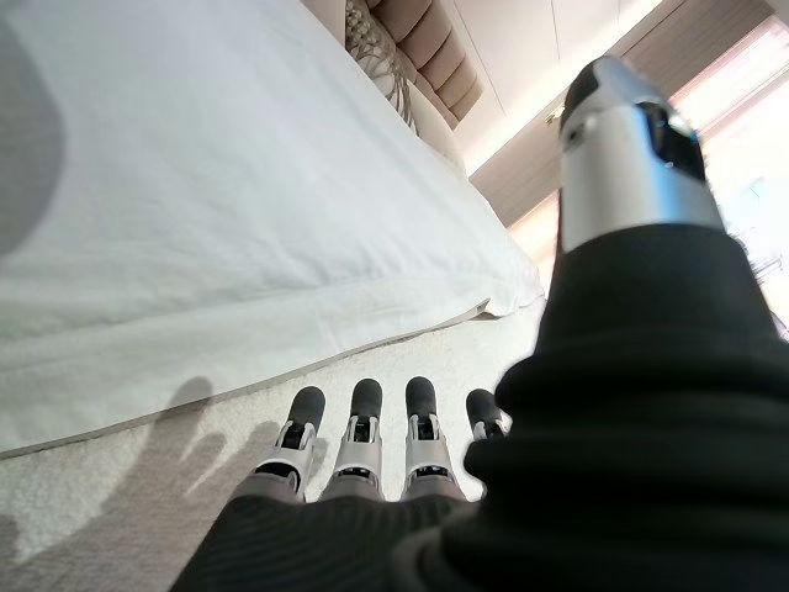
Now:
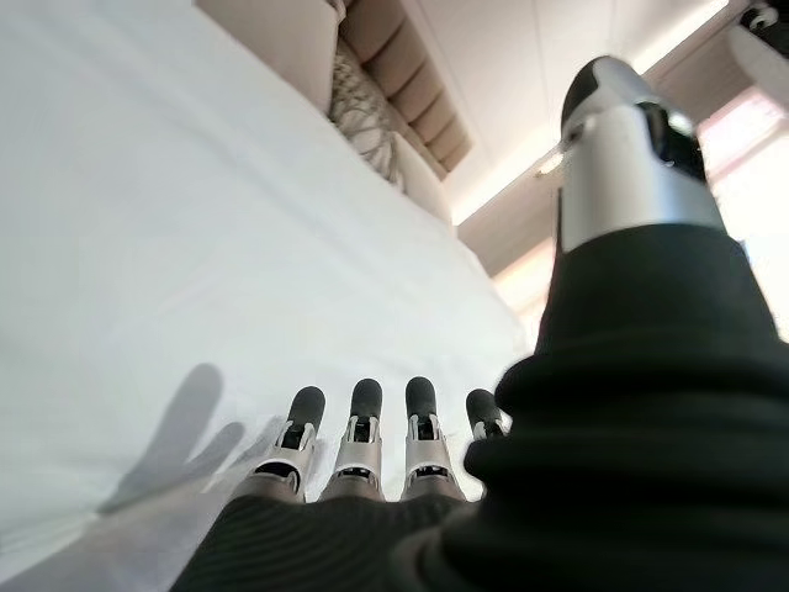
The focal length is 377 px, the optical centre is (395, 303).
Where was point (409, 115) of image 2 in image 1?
[419, 61]
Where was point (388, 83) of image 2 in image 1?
[397, 28]
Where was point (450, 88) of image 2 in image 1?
[458, 30]
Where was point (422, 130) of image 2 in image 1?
[431, 76]
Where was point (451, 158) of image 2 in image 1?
[462, 105]
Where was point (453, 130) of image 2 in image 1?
[462, 74]
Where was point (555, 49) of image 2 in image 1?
out of view
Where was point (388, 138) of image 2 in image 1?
[401, 84]
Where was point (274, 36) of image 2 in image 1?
out of view
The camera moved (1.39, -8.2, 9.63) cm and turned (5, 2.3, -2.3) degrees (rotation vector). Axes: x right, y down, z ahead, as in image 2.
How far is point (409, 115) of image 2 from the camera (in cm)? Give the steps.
Same point in image 1: (419, 61)
Lens distortion: small
Without the rotation = (419, 61) rotated by (-5, -2.3, 2.3) degrees = (412, 106)
Shift in y = 106 - 115 = -9 px, too small to triangulate
Estimated depth: about 145.9 cm
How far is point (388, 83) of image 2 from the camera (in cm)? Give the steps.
Same point in image 1: (397, 28)
Lens distortion: small
Without the rotation = (397, 28) rotated by (-5, -2.3, 2.3) degrees = (392, 75)
Shift in y = 75 - 83 = -8 px, too small to triangulate
Estimated depth: about 129.4 cm
